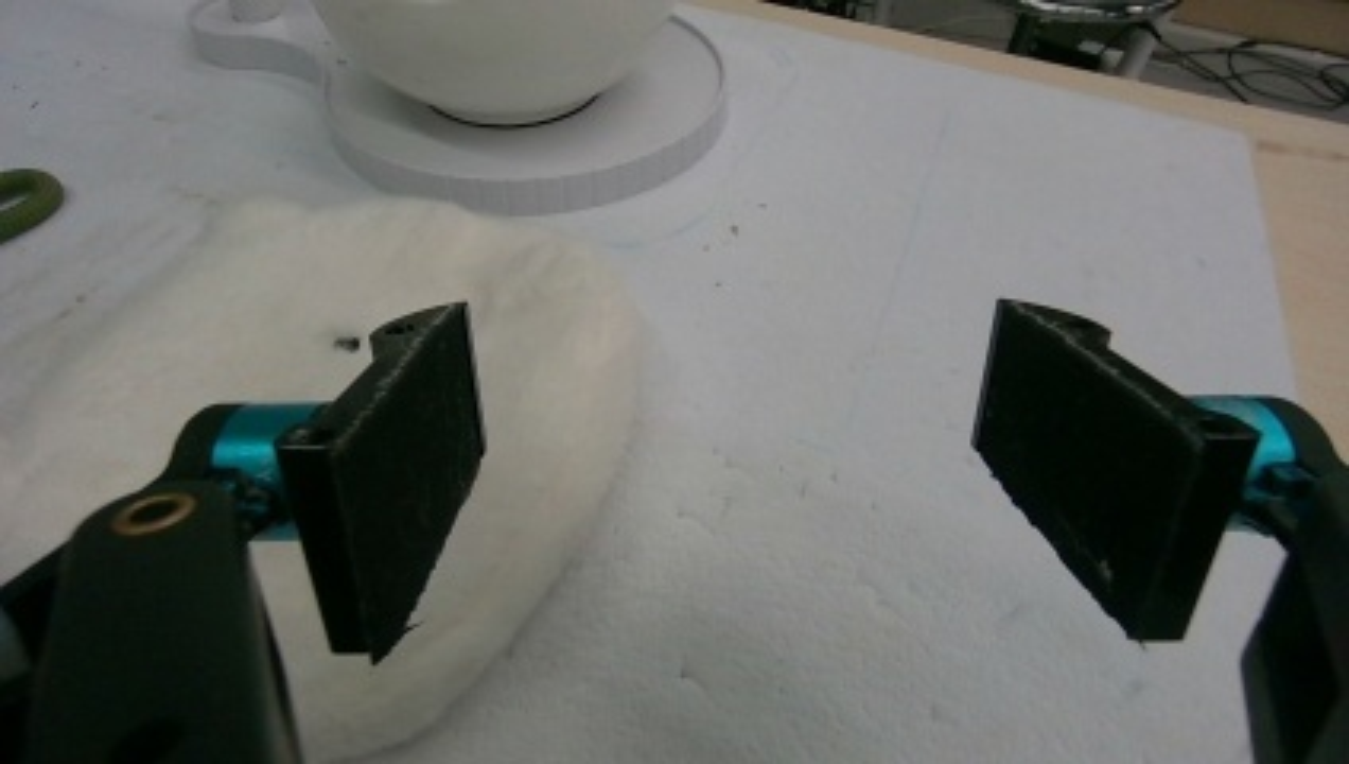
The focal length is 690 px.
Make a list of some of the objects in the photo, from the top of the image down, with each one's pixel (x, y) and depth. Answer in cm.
1. white bowl: [478, 62]; 22.0 cm
2. white round board: [666, 113]; 27.3 cm
3. white fluffy cloth: [259, 307]; 21.4 cm

